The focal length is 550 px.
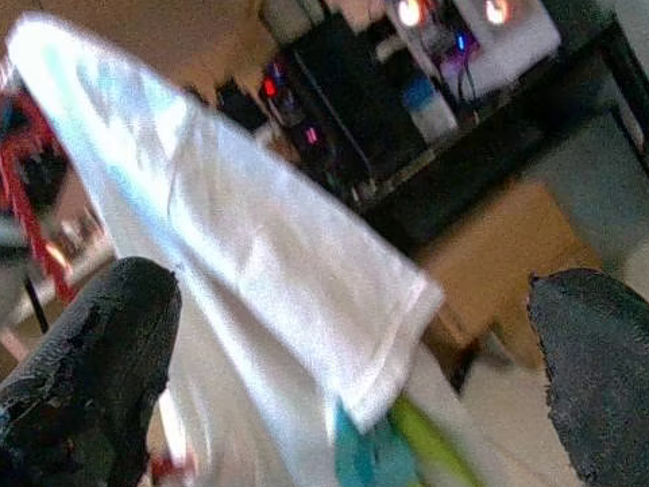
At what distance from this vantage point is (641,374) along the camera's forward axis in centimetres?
7.1

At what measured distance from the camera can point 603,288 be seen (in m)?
0.084

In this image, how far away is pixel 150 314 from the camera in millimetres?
83

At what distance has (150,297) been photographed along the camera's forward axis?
8.4 centimetres

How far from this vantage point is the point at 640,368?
71 mm

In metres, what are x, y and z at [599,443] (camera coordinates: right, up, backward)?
(0.041, -0.030, -0.081)

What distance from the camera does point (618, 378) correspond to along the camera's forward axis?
0.075 metres

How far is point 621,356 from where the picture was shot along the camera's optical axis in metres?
0.074

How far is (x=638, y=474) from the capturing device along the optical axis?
7.2cm

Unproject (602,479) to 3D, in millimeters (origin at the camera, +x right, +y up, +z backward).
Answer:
(42, -35, -80)

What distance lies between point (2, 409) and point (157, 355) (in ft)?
0.081

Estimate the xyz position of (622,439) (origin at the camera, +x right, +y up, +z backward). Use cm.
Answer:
(4.2, -2.7, -7.5)

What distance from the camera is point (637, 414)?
71mm
